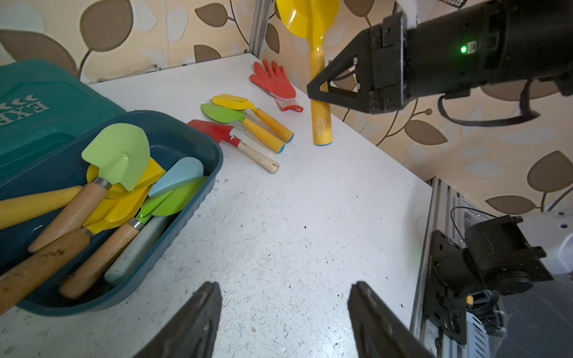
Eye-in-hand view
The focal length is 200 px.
### Suppose the frame gets spun around a half turn. Would the red shovel at (218, 131) then be to the left or right of the yellow shovel at (307, 16)?
Right

### Should a planner that only sees the left half of the picture be able to grasp the dark teal storage box at (58, 170)?
Yes

### Assuming the lens faces north, is the red shovel at (218, 131) west or east of the yellow shovel at (307, 16)?
West

### With two side-by-side cameras at this spot, which would have the smaller pixel offset between views: the red shovel at (218, 131) or the yellow shovel at (307, 16)?
The red shovel

